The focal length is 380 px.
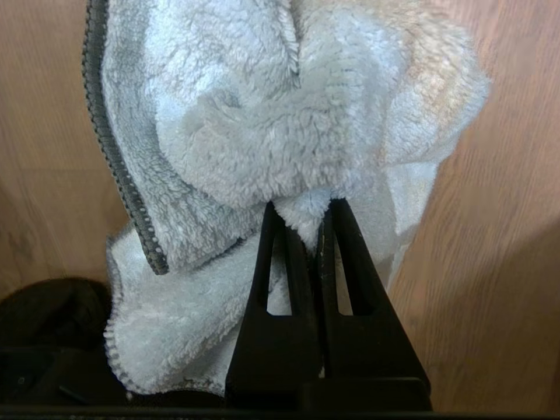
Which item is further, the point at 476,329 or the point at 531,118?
the point at 476,329

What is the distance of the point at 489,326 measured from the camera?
0.537 meters

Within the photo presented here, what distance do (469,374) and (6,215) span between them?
707 mm

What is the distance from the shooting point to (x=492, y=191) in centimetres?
45.2

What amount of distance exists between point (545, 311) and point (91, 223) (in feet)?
2.113

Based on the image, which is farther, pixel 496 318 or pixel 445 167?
pixel 496 318

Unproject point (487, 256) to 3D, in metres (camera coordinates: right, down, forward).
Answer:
(0.273, 0.061, 0.490)

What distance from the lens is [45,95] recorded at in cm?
42.1

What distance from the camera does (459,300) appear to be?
20.37 inches

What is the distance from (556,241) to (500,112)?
203mm

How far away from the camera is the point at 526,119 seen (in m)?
0.417

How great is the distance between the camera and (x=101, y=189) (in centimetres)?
46.8

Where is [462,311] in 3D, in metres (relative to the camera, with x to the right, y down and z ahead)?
(0.257, 0.143, 0.525)

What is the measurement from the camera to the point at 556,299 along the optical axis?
0.525 metres

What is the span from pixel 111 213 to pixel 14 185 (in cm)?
12.7

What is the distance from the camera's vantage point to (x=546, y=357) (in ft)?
1.855

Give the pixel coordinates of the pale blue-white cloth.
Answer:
[262, 129]
